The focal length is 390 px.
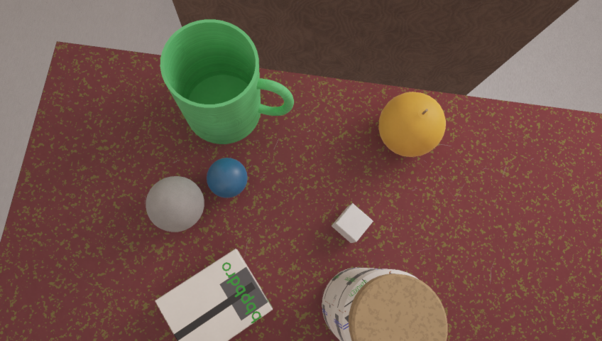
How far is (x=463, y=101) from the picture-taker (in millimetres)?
483

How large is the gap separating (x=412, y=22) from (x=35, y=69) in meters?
1.172

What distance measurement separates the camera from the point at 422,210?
1.465 ft

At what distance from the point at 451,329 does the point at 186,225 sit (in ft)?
0.988

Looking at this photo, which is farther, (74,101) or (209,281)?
(74,101)

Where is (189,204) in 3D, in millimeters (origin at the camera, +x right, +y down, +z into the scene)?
(-108, 33, 377)

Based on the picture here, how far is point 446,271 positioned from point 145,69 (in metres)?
0.416

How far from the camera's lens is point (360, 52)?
1026mm

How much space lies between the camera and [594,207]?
46.5cm

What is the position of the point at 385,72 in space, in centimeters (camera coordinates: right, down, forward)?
(24.1, -28.0, 111.4)

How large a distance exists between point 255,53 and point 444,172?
10.24 inches

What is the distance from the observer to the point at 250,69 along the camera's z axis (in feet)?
1.359

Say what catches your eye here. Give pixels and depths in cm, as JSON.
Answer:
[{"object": "ball", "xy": [174, 204], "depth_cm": 37.0}, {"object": "cube", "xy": [352, 223], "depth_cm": 40.7}, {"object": "box", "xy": [215, 302], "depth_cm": 38.1}]

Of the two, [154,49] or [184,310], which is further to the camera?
[154,49]

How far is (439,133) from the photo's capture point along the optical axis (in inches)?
16.09

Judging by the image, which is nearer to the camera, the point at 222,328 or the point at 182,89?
the point at 222,328

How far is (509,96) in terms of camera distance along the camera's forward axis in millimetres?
1377

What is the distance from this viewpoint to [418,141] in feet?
1.330
